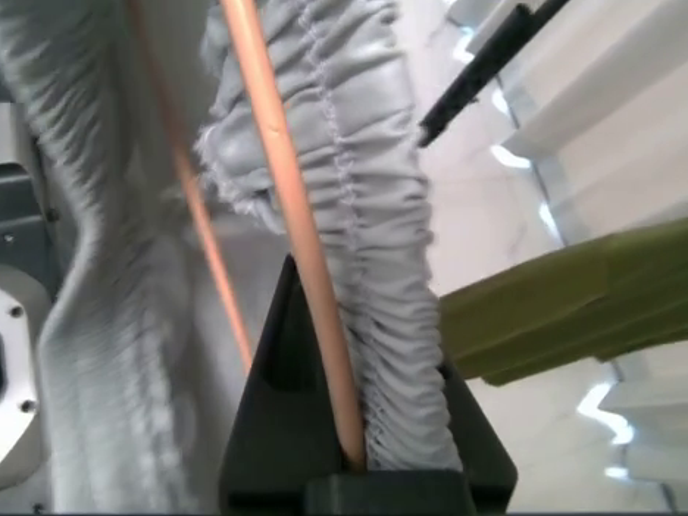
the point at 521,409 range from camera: 130 centimeters
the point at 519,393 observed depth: 131 centimeters
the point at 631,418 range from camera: 133 centimeters
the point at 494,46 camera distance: 66 centimeters
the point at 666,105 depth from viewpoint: 122 centimeters
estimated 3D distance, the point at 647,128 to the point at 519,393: 75 centimeters
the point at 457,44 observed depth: 169 centimeters
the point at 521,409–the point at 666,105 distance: 84 centimeters
